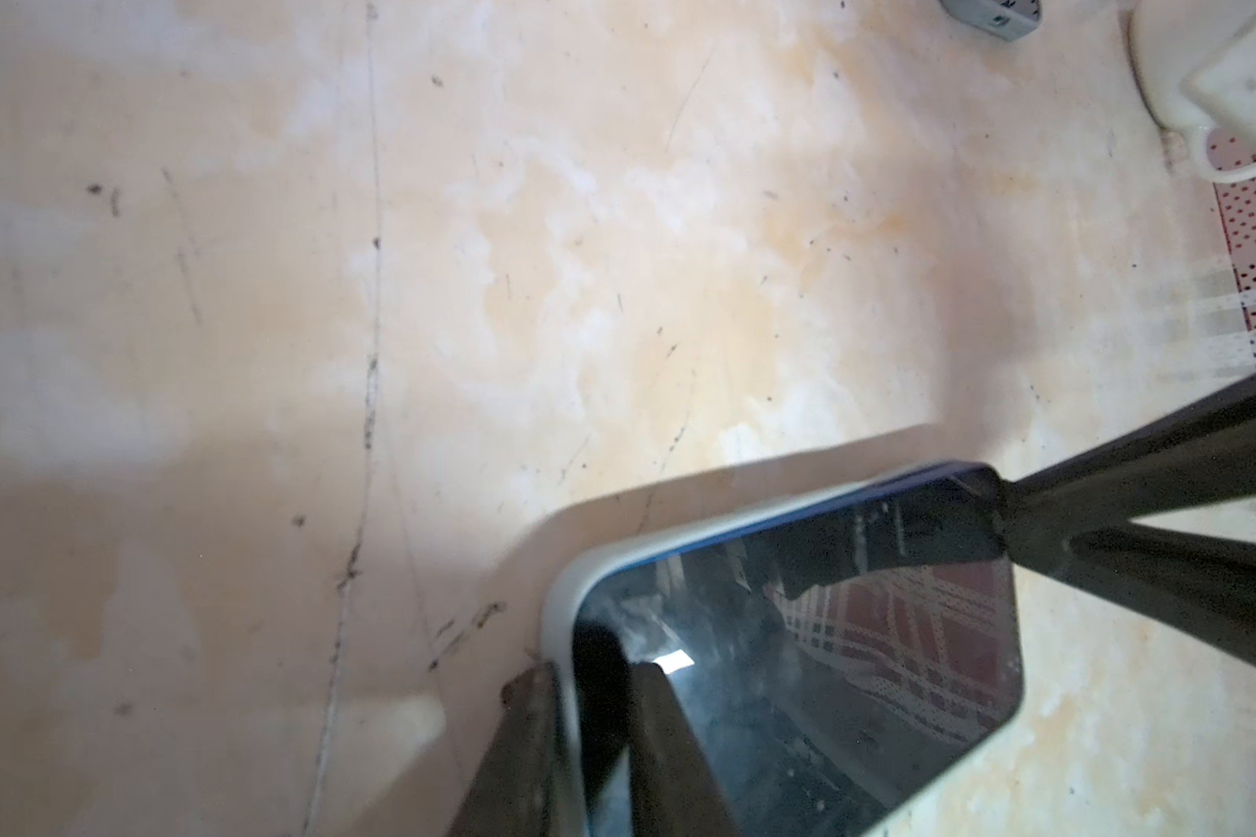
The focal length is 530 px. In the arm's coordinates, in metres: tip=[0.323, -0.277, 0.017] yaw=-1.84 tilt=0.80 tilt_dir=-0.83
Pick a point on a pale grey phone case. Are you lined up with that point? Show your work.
Pale grey phone case: at (565, 606)
Where the gripper would land if lowered straight down: (587, 701)
Gap right in the picture ≈ -0.004 m
Gap up in the picture ≈ 0.015 m
Picture right, in the arm's axes = (cos(yaw), sin(yaw)) = (cos(-1.84), sin(-1.84)) = (-0.266, -0.964)
Picture up, in the arm's axes = (-sin(yaw), cos(yaw)) = (0.964, -0.266)
Move = gap right · picture right + gap up · picture up = -0.004 · (-0.266, -0.964) + 0.015 · (0.964, -0.266) = (0.016, 0.000) m
Target = tip + move = (0.323, -0.277) + (0.016, 0.000) = (0.339, -0.277) m
Distance to move = √(0.016² + 0.000²) = 0.016 m
Lined up (within 0.02 m)? 0.016 < 0.02, so yes
